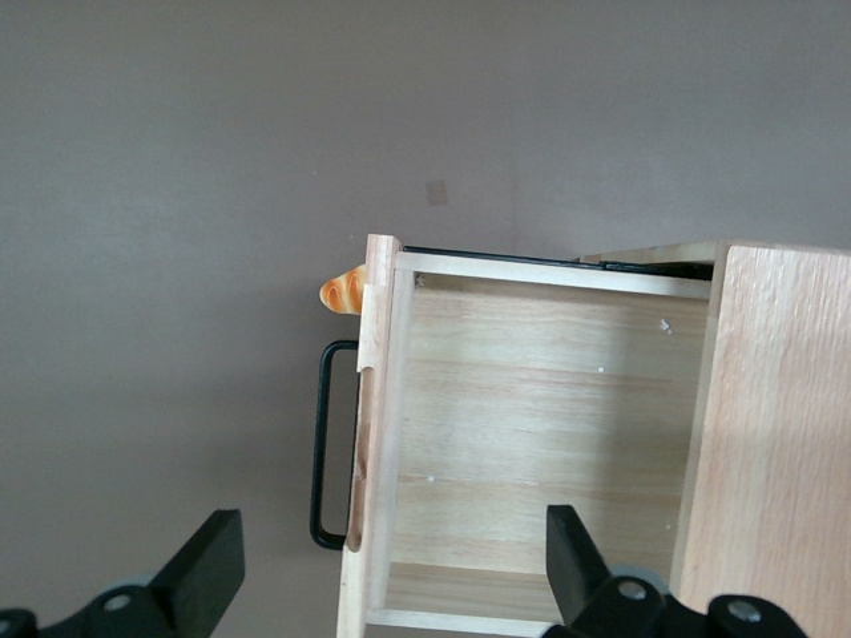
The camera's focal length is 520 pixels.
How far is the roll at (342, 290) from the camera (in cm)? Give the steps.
Real span: about 4.6 cm
Edge pixels: (342, 275), (342, 314)
Apparent span = 314 - 275 = 39 px
Depth = focal length * real span / apparent span = 520 * 4.6 / 39 = 61.3 cm
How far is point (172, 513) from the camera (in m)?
0.67
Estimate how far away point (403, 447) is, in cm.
45.0
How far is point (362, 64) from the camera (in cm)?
62.0
